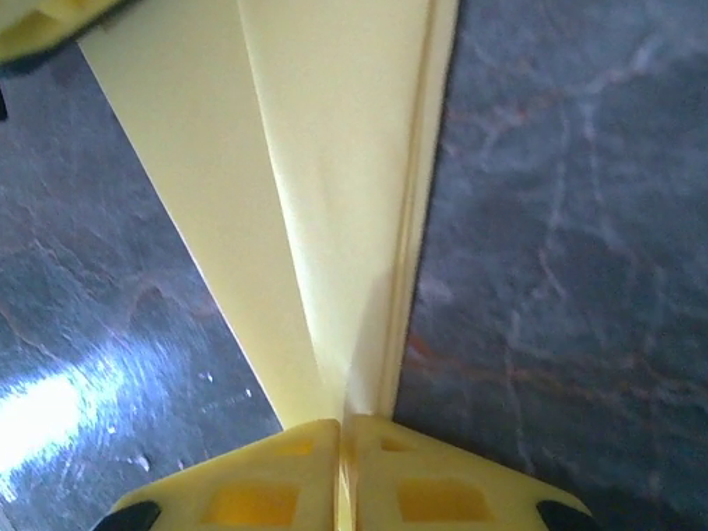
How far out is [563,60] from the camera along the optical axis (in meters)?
0.061

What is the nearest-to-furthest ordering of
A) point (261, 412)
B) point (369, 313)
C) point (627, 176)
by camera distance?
point (627, 176) → point (369, 313) → point (261, 412)

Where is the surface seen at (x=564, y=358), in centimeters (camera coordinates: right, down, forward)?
(2.6, 1.2, 6.9)

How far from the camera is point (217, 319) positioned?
0.111 meters

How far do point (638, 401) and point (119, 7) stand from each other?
0.328 ft

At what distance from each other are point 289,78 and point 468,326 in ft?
0.149

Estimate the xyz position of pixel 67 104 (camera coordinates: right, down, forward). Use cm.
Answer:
(-6.8, -3.9, 12.7)

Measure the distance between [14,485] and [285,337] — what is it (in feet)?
0.623

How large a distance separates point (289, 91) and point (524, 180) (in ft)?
0.126

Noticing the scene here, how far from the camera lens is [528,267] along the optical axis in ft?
0.227

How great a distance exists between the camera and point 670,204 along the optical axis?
58 mm

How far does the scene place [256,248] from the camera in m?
0.097

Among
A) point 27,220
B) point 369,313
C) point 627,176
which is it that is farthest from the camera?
point 27,220

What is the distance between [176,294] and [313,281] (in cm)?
4.3

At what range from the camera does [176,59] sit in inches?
3.80

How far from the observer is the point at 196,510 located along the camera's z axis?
64 mm

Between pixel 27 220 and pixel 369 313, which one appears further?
pixel 27 220

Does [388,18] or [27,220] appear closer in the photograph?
[388,18]

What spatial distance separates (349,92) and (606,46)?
3.3cm

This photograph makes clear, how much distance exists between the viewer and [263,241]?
0.095 m

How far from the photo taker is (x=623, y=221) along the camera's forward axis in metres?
0.061

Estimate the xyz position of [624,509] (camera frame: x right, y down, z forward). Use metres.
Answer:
(0.034, 0.030, 0.070)

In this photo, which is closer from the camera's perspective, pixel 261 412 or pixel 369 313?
pixel 369 313
